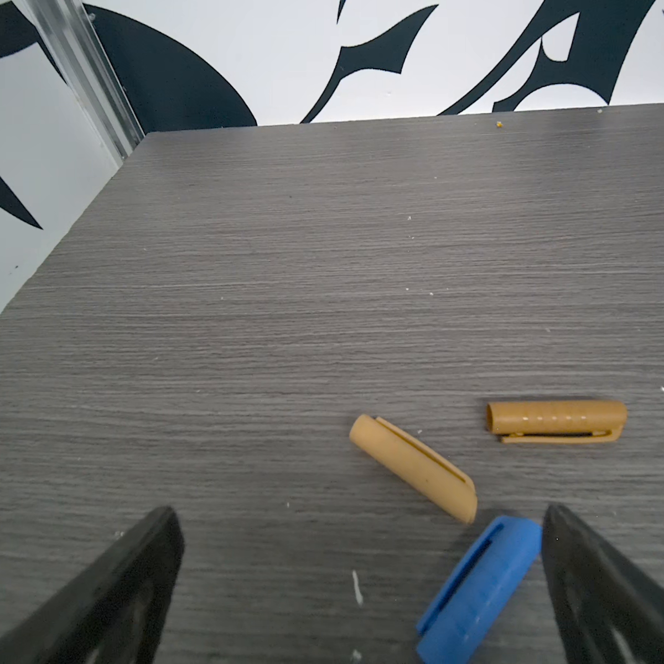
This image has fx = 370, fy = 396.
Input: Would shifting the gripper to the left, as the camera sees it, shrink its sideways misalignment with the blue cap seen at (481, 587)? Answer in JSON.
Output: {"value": "no"}
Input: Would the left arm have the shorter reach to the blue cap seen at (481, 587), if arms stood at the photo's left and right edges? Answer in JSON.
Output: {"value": "no"}
